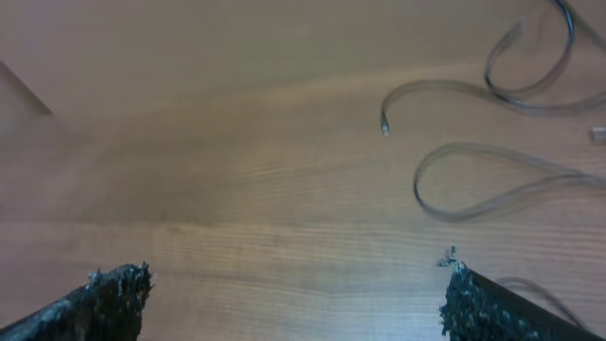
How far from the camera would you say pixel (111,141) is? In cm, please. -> 71.8 centimeters
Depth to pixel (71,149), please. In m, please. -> 0.745 meters
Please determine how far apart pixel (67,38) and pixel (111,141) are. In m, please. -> 0.265 meters
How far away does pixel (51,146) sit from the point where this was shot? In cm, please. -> 78.0 centimeters
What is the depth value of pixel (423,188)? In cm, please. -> 40.9 centimeters
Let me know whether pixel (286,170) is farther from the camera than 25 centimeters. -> yes
